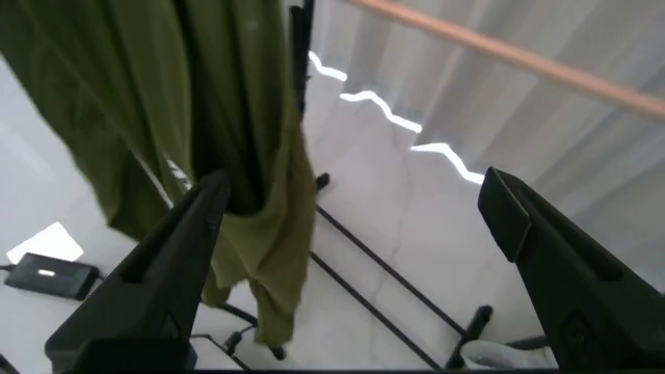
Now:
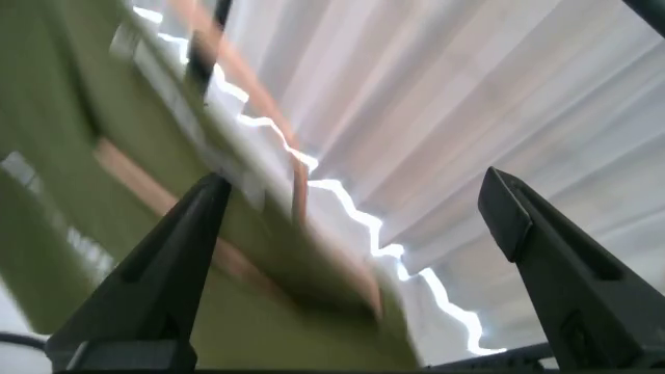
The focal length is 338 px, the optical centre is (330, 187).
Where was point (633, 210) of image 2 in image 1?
out of view
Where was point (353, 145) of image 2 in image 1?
[457, 102]
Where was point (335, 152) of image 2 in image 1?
[436, 117]
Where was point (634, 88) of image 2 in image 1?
out of view
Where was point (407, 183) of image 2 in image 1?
[526, 130]
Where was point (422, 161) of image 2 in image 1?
[541, 102]
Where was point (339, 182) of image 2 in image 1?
[446, 144]
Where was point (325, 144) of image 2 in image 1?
[427, 109]
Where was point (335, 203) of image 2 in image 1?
[446, 164]
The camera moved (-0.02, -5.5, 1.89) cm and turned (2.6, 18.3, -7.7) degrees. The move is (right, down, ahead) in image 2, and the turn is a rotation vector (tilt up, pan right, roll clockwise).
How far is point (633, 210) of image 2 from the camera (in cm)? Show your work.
Same point in image 1: out of view, so can't triangulate
Estimated depth ≈ 89.7 cm
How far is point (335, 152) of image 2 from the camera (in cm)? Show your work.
Same point in image 1: (436, 117)
Lens distortion: small
Without the rotation = (436, 117) rotated by (-2.6, -18.3, 7.7) degrees = (332, 143)
Parallax in y = 143 − 152 = -9 px, too small to triangulate
Estimated depth ≈ 135.7 cm
